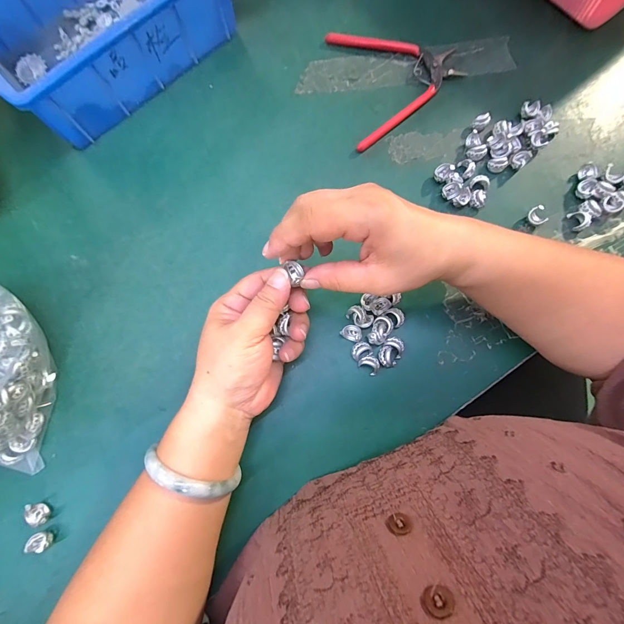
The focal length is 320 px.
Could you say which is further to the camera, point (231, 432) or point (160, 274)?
point (160, 274)

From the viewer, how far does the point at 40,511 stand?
0.854 ft

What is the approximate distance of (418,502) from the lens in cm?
18.8

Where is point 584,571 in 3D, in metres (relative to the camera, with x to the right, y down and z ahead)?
(0.117, 0.111, 0.138)

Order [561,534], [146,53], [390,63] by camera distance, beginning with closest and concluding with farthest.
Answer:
1. [561,534]
2. [146,53]
3. [390,63]

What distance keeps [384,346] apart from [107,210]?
11.90 inches

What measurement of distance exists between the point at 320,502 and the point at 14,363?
0.811ft

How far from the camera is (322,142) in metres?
0.33

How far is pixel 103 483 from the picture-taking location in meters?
0.27

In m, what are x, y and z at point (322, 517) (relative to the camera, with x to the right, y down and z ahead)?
(0.007, 0.128, 0.200)

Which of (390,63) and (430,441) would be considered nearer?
(430,441)

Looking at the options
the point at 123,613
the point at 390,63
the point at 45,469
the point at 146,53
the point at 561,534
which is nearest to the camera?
the point at 561,534

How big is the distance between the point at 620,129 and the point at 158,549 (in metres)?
0.53

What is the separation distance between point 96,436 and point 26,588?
120 mm

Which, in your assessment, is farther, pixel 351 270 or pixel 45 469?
pixel 45 469

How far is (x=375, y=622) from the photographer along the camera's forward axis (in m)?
0.14

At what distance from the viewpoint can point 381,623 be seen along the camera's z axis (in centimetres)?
14.3

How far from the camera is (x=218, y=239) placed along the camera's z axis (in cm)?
31.3

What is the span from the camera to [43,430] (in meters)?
0.28

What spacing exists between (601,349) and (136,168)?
0.44 metres

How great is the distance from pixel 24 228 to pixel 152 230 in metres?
0.13

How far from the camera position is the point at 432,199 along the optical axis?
31.3cm

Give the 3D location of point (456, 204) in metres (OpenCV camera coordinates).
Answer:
(0.137, -0.102, 0.305)
